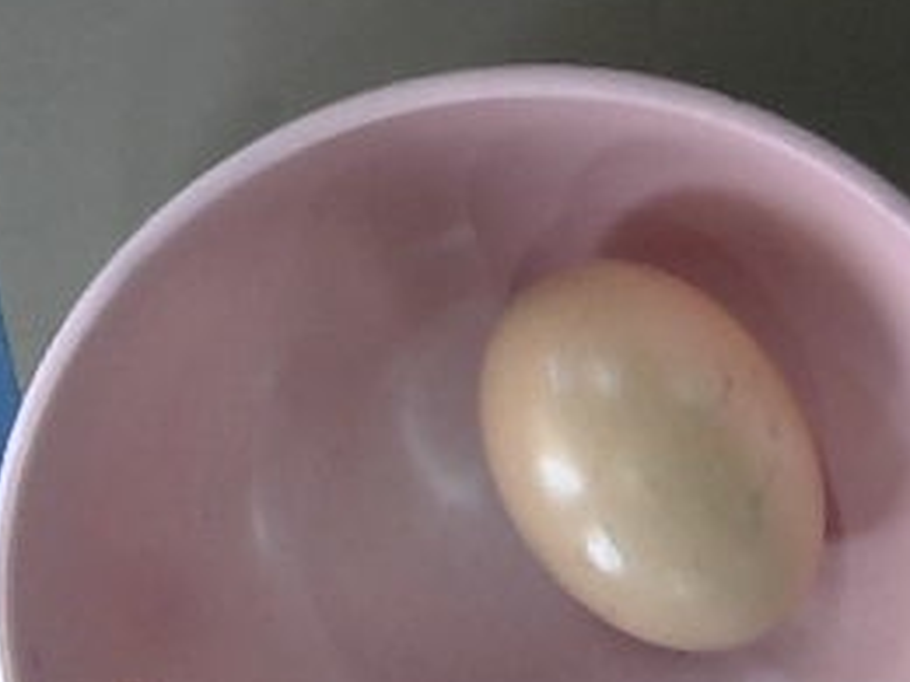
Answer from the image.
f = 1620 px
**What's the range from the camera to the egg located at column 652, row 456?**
8.4 in.

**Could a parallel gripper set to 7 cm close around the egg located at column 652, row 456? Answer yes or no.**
Yes.

